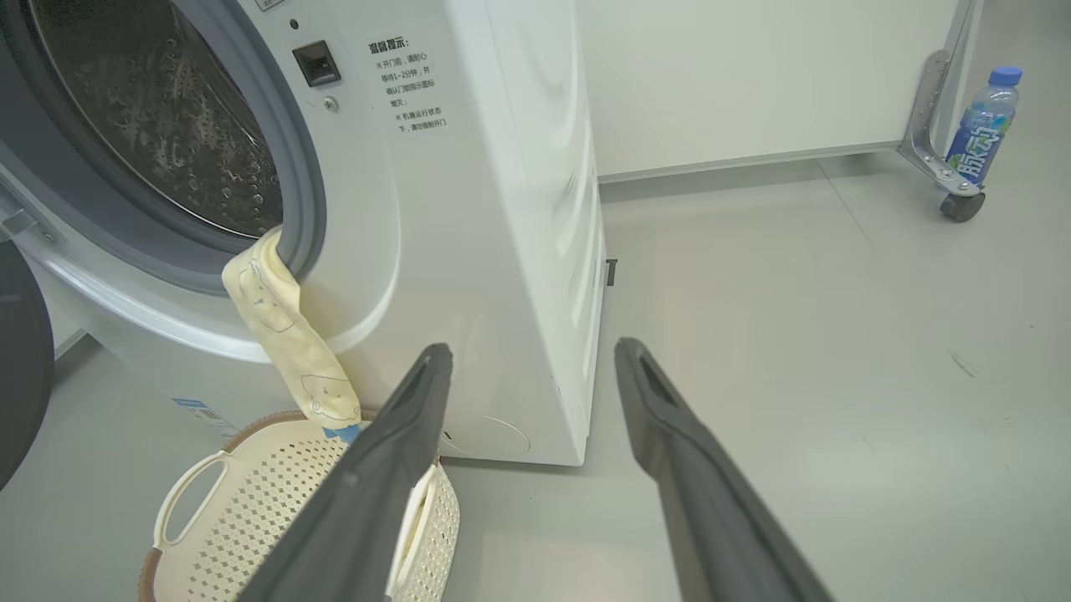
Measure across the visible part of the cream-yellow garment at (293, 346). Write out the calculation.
True size ≈ 19.6 cm
Edges: (249, 248), (330, 428)
Size in the image = √((330 - 249)² + (428 - 248)²) = 197 px
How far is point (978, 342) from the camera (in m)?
0.489
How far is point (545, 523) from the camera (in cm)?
46.3
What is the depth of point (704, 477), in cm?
7.0
